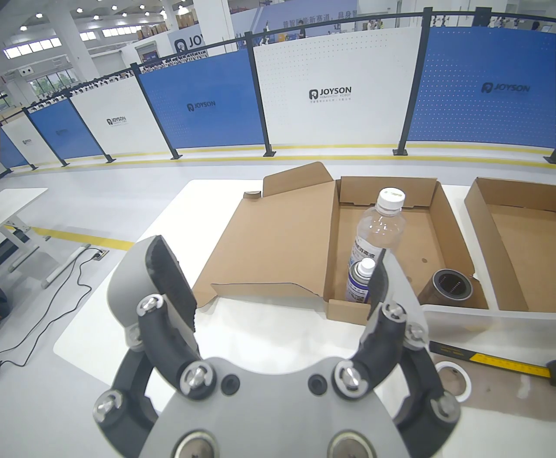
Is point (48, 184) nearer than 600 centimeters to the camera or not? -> Yes.
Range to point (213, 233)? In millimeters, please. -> 535 millimeters.
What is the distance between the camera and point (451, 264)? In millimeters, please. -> 354 millimeters.
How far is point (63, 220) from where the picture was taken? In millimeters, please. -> 2237 millimeters.
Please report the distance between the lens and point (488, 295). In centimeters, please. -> 32.2 centimeters.
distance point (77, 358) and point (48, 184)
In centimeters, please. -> 451.8 centimeters.
